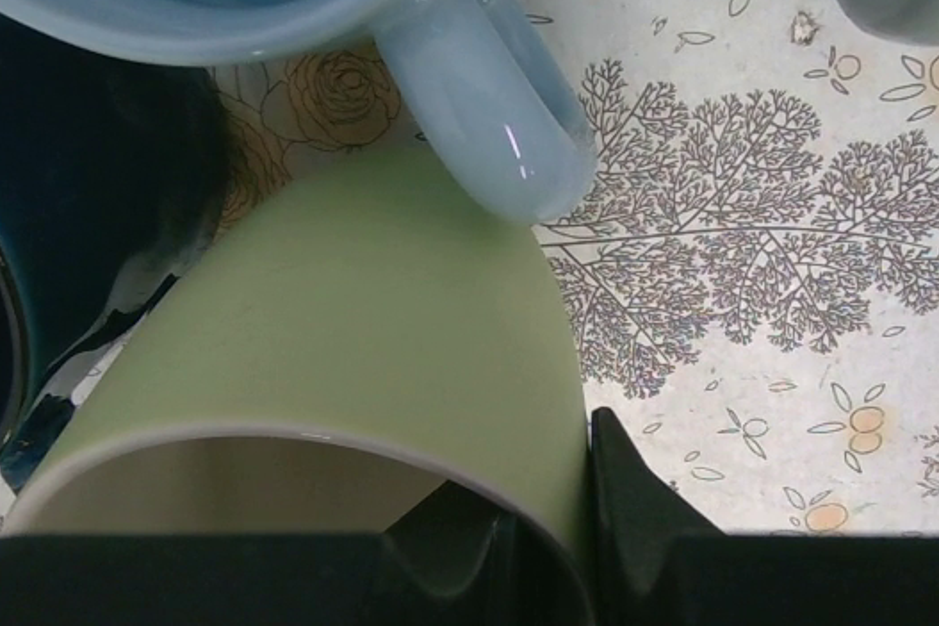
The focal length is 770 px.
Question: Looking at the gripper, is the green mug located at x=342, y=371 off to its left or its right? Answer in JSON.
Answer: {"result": "left"}

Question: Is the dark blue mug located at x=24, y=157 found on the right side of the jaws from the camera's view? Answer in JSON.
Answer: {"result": false}

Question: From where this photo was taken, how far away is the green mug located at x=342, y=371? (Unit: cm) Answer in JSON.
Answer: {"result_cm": 8.9}

